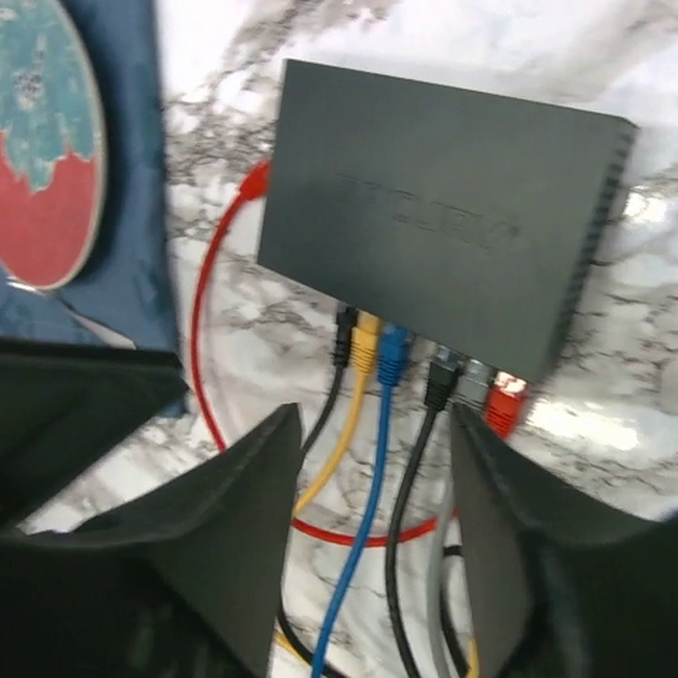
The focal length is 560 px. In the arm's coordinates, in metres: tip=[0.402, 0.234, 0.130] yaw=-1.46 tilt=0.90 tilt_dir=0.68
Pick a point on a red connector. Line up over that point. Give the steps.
Red connector: pixel (510, 389)
Going straight down, the gripper lands at: (504, 363)
Gap right in the picture ≈ -0.001 m
Gap up in the picture ≈ -0.012 m
Picture right, in the arm's axes = (cos(yaw), sin(yaw)) = (cos(-1.46), sin(-1.46)) = (0.111, -0.994)
Picture up, in the arm's axes = (-sin(yaw), cos(yaw)) = (0.994, 0.111)
Move = gap right · picture right + gap up · picture up = -0.001 · (0.111, -0.994) + (-0.012) · (0.994, 0.111) = (-0.012, 0.000) m
Target = tip + move = (0.402, 0.234) + (-0.012, 0.000) = (0.390, 0.234) m
Distance to move = √((-0.012)² + 0.000²) = 0.012 m
Already lined up (within 0.02 m)? 0.012 < 0.02, so yes
